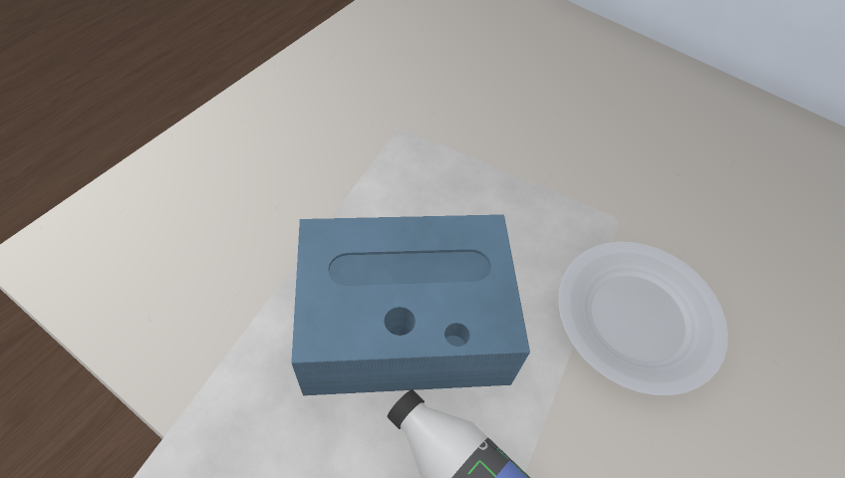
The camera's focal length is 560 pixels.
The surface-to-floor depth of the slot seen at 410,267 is 0.4 centimetres.
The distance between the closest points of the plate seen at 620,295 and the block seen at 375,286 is 5.4 centimetres.
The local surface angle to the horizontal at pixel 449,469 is 30 degrees.
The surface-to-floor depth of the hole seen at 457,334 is 2.5 centimetres.
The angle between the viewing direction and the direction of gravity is 34 degrees.
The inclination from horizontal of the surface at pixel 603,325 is 0 degrees.
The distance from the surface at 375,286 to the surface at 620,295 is 25.4 centimetres.
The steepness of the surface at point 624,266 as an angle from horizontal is 24 degrees.
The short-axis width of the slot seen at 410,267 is 3.2 centimetres.
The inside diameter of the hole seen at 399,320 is 2.5 centimetres.
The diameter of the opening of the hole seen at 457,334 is 2.0 centimetres.
